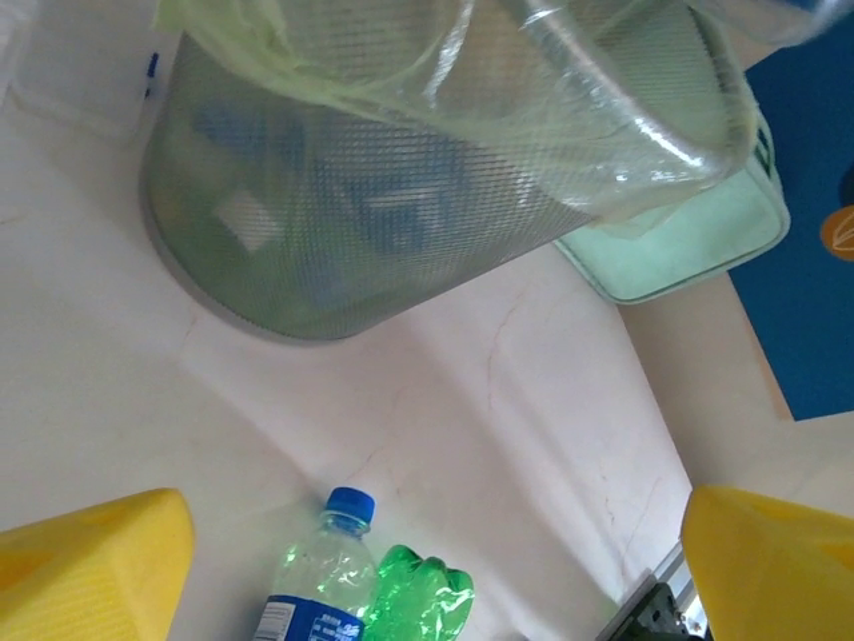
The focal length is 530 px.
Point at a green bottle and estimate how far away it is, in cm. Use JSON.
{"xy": [420, 601], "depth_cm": 30.2}
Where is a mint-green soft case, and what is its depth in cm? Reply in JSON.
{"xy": [674, 247], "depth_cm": 59.7}
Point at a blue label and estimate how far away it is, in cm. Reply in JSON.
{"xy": [315, 620], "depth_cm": 26.8}
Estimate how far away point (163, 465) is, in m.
0.296
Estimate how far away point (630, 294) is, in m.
0.667
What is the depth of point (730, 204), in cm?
53.8
